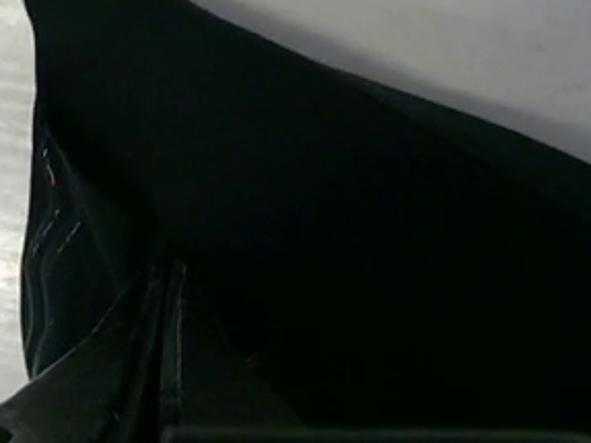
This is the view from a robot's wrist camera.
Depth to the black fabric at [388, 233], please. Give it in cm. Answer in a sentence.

The camera is separated from the black fabric at [388, 233] by 16.0cm.

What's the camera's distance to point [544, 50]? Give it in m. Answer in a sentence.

Point [544, 50] has a depth from the camera of 0.149m.

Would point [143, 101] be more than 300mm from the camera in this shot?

no

